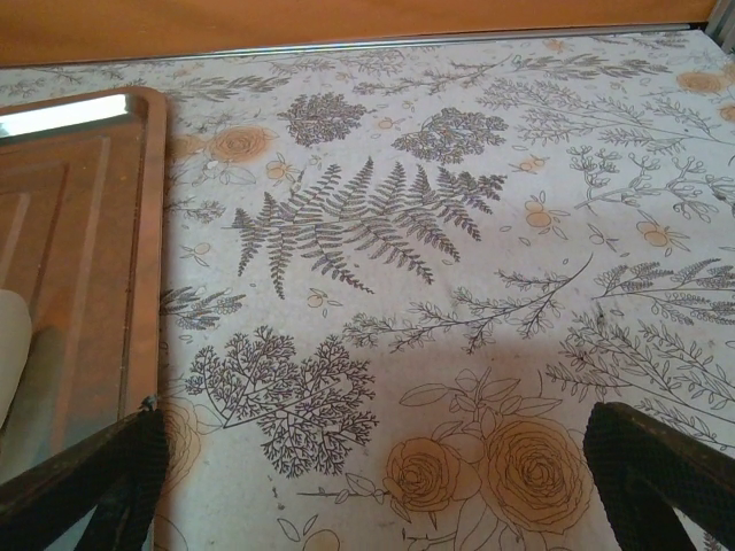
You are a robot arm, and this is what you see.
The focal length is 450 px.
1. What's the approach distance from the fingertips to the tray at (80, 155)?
22.7 centimeters
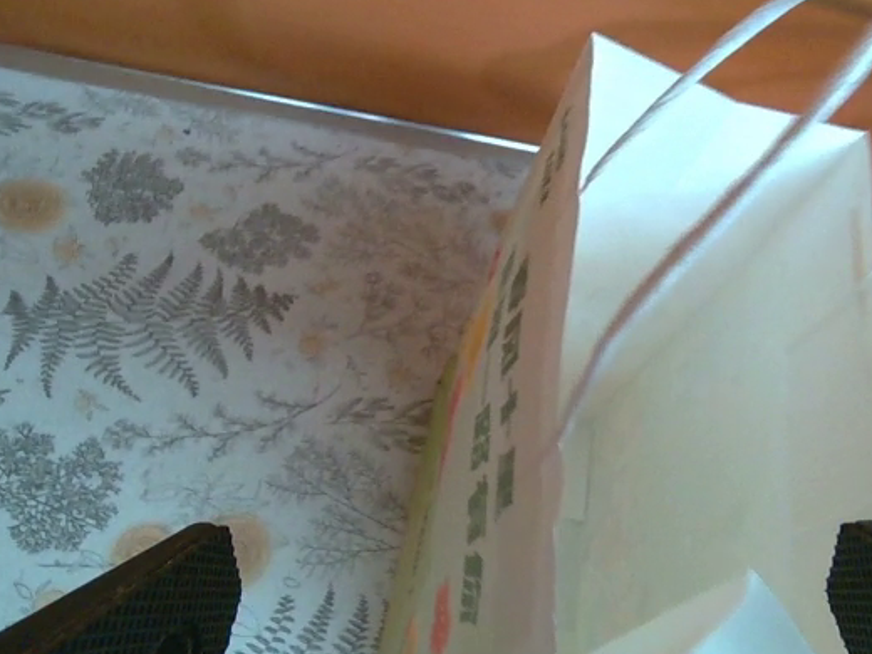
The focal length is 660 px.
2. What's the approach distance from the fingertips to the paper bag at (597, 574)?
18.8 centimeters
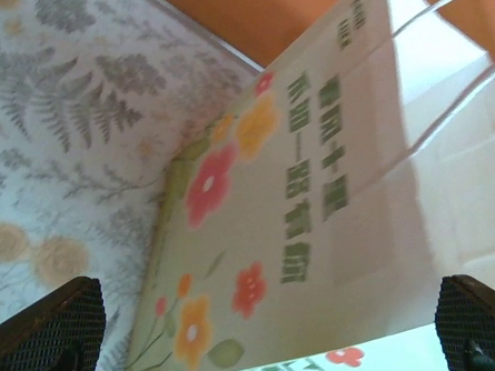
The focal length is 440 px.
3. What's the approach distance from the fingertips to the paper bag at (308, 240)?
9.4 centimeters
